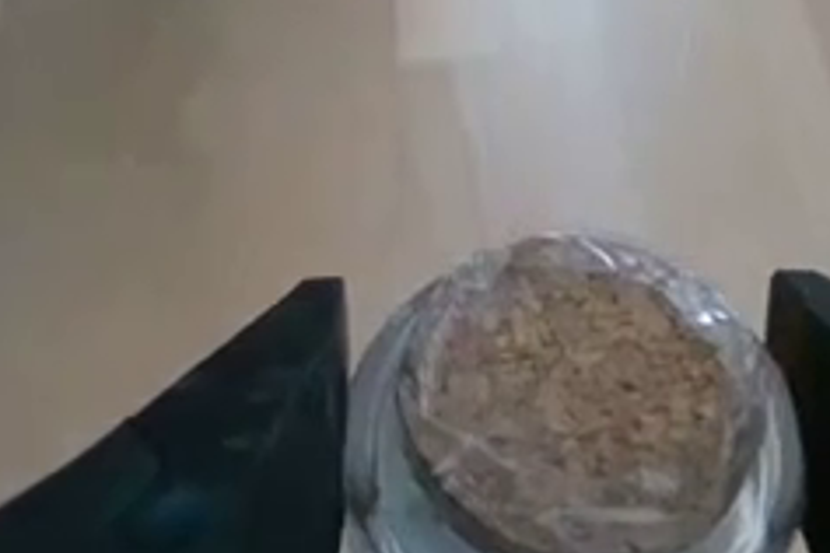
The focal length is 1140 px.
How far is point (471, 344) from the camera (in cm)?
9.5
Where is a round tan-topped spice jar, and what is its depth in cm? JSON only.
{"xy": [572, 467], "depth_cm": 8.8}
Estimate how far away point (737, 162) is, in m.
0.229
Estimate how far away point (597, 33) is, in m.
0.257
